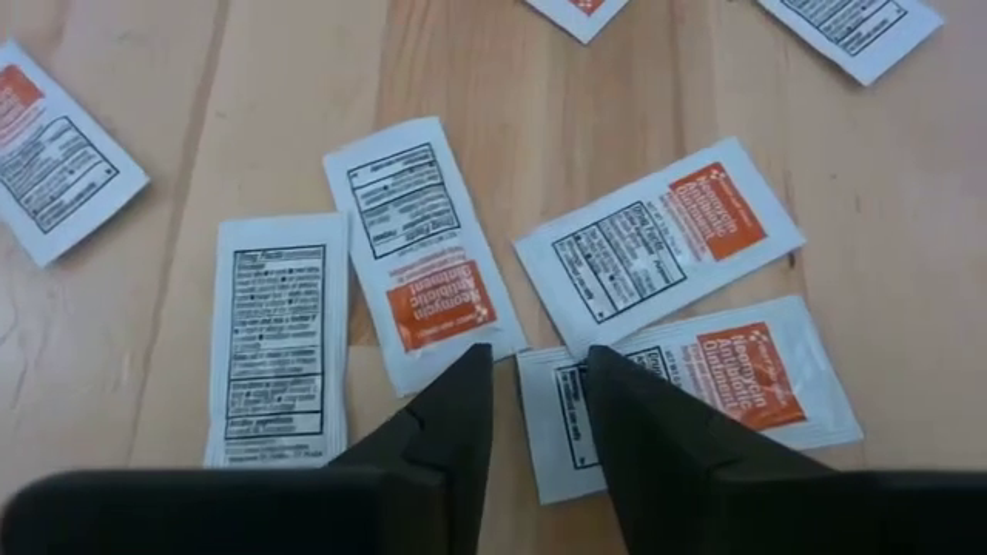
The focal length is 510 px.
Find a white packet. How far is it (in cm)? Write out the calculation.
Pixel: (423, 259)
Edge pixels: (358, 277), (480, 230)
Span in the image = √((480 − 358)² + (277 − 230)²) = 131 px
Actual span ≈ 3.0 cm
Depth = focal length × actual span / span in the image = 510 × 3.0 / 131 = 11.7 cm
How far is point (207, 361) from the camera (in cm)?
11.4
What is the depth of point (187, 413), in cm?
11.1
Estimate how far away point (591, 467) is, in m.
0.102
